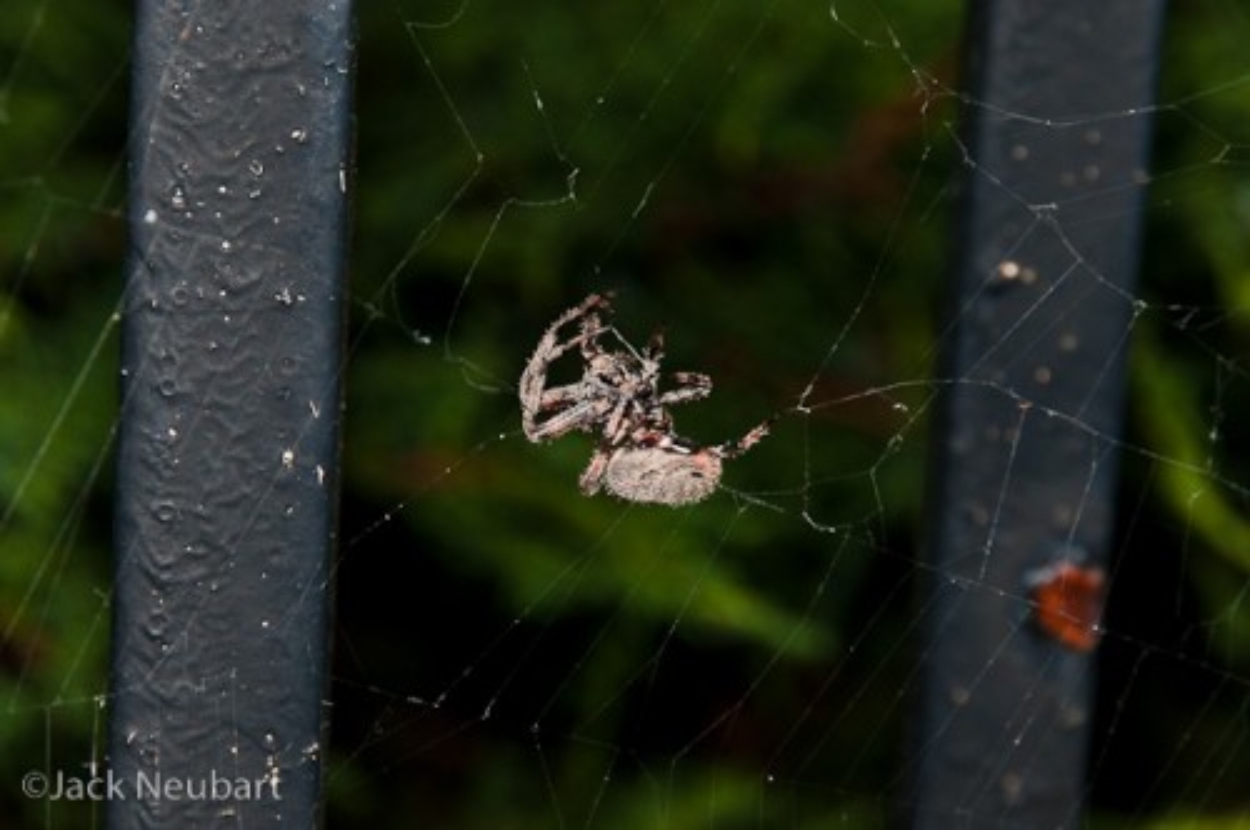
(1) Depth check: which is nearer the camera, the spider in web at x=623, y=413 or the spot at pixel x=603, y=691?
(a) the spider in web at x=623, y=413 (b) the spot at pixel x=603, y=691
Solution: a
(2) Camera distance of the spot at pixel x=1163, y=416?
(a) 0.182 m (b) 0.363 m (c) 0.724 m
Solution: b
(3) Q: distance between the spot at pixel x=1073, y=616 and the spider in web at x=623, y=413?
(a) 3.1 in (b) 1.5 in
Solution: a
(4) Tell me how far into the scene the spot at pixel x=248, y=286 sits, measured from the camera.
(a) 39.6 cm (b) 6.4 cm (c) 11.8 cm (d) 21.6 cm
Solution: d
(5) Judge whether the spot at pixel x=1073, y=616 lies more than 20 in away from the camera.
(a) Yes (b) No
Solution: b
